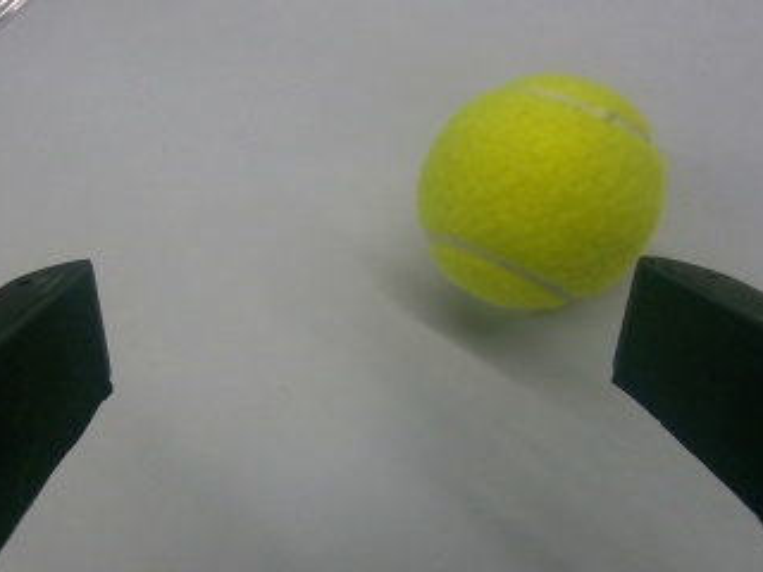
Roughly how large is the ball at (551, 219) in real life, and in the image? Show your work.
Physical size ≈ 5.9 cm
Opposite edges: (500, 89), (583, 297)
Size in the image = √((583 − 500)² + (297 − 89)²) = 224 px
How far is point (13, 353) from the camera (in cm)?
6.5
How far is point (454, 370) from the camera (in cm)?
16.8
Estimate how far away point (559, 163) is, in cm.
12.1
